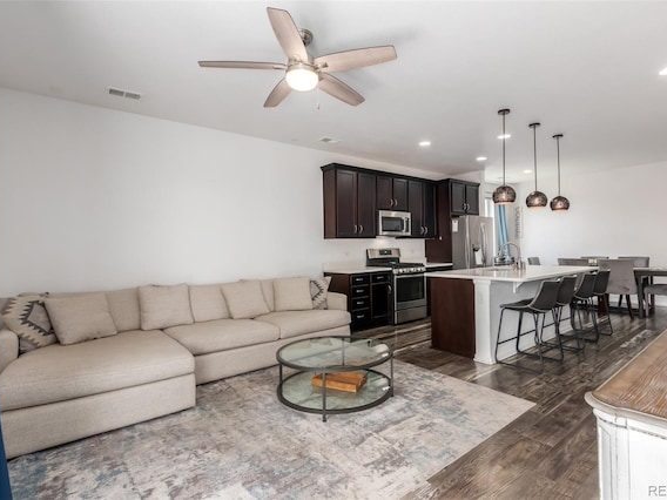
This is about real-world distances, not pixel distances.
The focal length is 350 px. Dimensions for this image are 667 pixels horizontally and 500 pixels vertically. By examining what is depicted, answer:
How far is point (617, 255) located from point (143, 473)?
8.79 metres

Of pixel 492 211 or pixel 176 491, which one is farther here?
pixel 492 211

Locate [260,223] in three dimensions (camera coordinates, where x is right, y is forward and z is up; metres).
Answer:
(-1.00, 4.91, 0.36)

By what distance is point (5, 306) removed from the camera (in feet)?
9.70

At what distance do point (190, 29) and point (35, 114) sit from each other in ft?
6.96

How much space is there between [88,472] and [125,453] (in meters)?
0.20

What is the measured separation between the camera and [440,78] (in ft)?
10.1

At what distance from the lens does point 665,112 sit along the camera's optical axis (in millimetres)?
3949

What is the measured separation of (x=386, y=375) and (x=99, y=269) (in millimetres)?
3126

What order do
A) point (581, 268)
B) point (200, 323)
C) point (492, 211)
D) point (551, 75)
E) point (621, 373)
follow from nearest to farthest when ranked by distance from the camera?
point (621, 373), point (551, 75), point (200, 323), point (581, 268), point (492, 211)

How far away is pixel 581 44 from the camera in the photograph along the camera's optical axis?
2.55 m

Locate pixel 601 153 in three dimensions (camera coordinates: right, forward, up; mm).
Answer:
(4529, 5786, 1632)

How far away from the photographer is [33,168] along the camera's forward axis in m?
3.46

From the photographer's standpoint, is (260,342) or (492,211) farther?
(492,211)

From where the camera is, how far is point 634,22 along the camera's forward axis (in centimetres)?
231

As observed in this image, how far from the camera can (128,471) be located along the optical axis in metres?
2.11

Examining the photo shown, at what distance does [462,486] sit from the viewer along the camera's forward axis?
1.85 metres

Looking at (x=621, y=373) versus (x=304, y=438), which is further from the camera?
(x=304, y=438)

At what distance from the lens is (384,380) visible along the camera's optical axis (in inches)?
125

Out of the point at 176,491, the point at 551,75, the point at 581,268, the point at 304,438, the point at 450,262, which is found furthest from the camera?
the point at 450,262

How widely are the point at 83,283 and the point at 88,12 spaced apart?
2513 millimetres

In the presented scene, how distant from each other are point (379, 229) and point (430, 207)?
1.54m

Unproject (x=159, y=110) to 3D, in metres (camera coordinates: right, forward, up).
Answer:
(-1.87, 3.89, 1.50)
